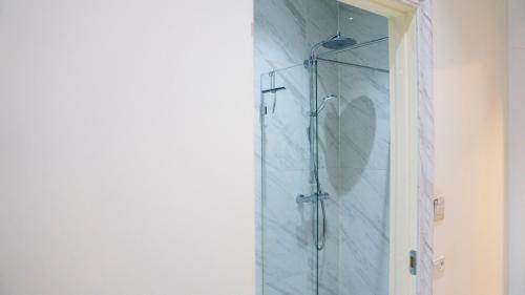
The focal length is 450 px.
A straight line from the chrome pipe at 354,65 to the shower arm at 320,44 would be 29 centimeters long.
